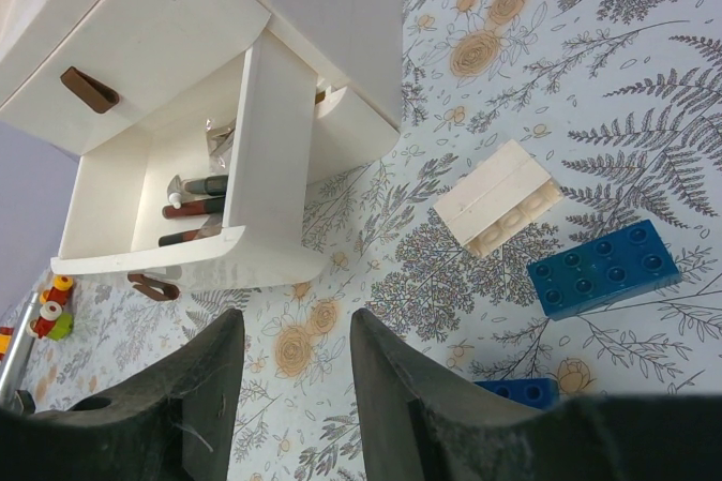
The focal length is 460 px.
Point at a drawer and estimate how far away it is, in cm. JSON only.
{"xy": [258, 91], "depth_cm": 28.9}
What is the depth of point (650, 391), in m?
0.232
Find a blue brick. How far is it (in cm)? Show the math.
Location: (614, 268)
Opposite edges: (592, 241), (615, 301)
Size in pixels = √((615 − 592)² + (301 − 241)²) = 64 px
True size ≈ 3.4 cm
Depth = focal length × true size / size in pixels = 460 × 3.4 / 64 = 24.4 cm
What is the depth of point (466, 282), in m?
0.313
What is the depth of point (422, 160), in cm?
36.4
